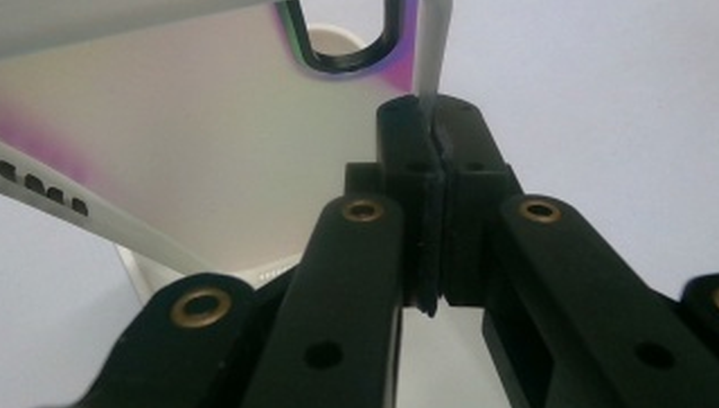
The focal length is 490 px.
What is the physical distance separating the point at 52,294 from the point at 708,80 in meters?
0.36

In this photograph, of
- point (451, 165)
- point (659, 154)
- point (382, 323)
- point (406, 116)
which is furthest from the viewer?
point (659, 154)

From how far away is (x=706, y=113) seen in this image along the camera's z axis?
0.869ft

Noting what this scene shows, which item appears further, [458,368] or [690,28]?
[690,28]

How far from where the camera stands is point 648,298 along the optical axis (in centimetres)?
6.1

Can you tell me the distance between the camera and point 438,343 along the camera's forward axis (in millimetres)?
219

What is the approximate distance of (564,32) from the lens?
28.4 cm

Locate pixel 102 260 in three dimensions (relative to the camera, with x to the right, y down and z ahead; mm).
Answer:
(-119, 26, 235)

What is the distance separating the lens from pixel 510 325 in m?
0.08

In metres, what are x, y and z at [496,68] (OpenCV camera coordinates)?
(0.080, -0.078, 0.275)

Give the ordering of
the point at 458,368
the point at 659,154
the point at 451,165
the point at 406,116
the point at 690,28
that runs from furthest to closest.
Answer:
1. the point at 690,28
2. the point at 659,154
3. the point at 458,368
4. the point at 406,116
5. the point at 451,165

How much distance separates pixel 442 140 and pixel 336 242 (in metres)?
0.04

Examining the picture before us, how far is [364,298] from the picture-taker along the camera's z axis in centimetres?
6.3

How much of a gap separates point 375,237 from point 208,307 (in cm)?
2.5

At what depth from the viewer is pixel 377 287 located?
2.56 inches

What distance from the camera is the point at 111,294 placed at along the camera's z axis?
23.0 cm

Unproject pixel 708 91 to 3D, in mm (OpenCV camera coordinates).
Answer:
(205, -66, 270)

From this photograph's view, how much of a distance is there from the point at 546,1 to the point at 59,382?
12.78 inches

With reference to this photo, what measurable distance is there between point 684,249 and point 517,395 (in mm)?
211

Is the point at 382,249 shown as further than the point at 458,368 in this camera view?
No

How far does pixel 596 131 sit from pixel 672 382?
0.788ft

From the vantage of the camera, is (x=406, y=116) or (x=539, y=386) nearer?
(x=539, y=386)

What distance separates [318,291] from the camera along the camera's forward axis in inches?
2.55
